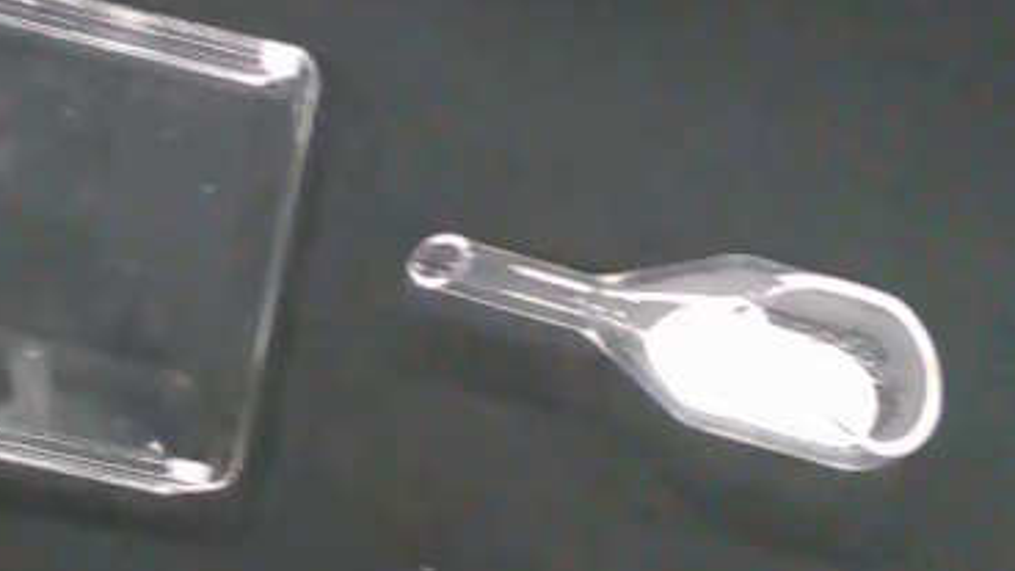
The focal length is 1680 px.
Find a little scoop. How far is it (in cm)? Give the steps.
Position in the image: (804, 365)
Edges: (411, 255), (939, 402)
Size in pixels = sqrt((939 - 411)^2 + (402 - 255)^2) = 548 px
Actual size: about 10.7 cm
Depth = focal length * actual size / size in pixels = 1680 * 10.7 / 548 = 32.8 cm
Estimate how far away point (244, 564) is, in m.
0.316
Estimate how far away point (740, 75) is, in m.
0.366
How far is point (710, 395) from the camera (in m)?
0.336
